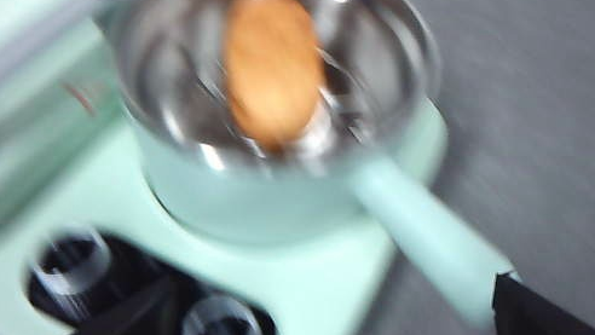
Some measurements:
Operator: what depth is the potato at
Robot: ~0.264 meters
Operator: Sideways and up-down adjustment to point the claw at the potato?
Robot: left 0.029 meters, up 0.019 meters
